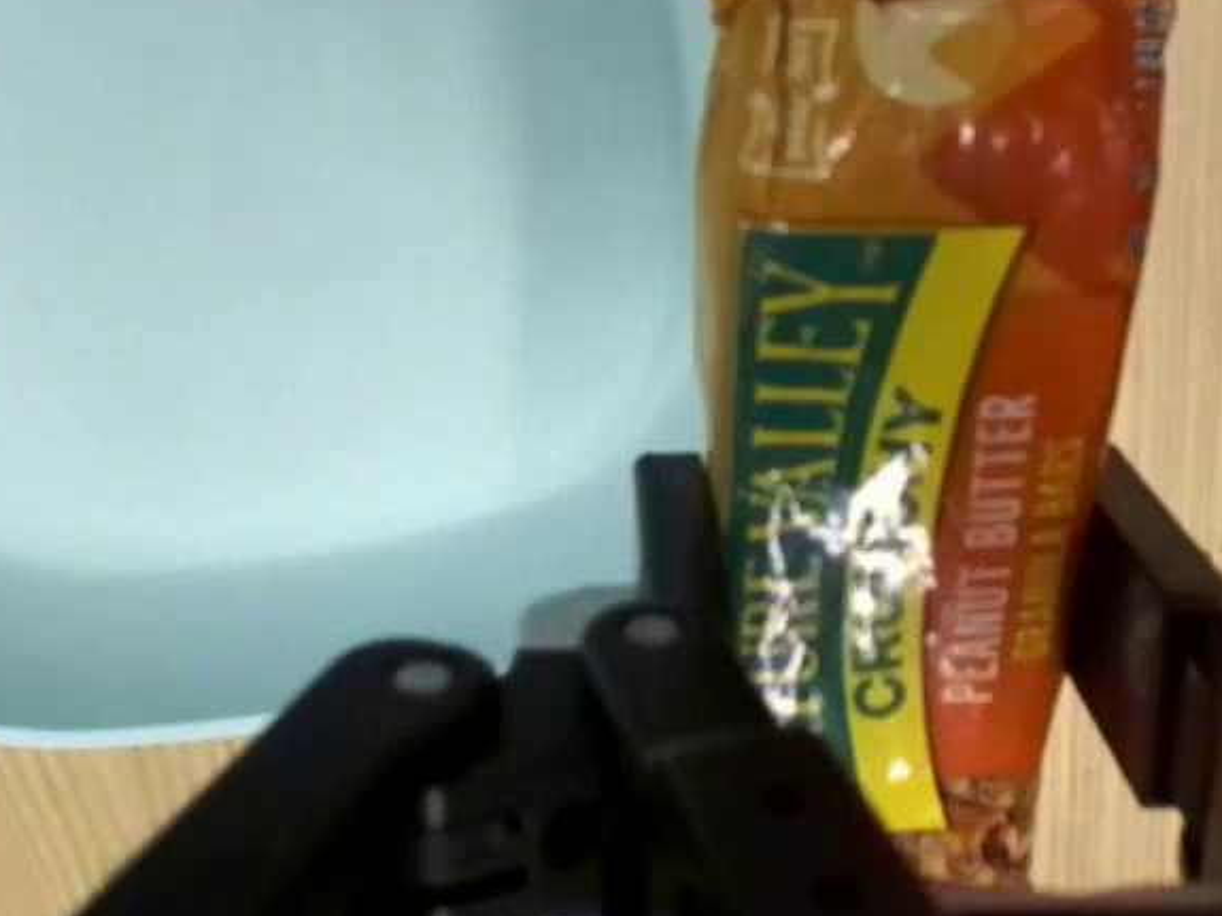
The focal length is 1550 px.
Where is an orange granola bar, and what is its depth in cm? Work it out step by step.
Pixel: (925, 168)
Edges: (701, 288), (1120, 370)
Span in pixels = √((1120 − 701)² + (370 − 288)²) = 427 px
Real span ≈ 3.8 cm
Depth = focal length × real span / span in pixels = 1550 × 3.8 / 427 = 13.8 cm
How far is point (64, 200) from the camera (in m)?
0.243
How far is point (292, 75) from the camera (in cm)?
23.6
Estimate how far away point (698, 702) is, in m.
0.110
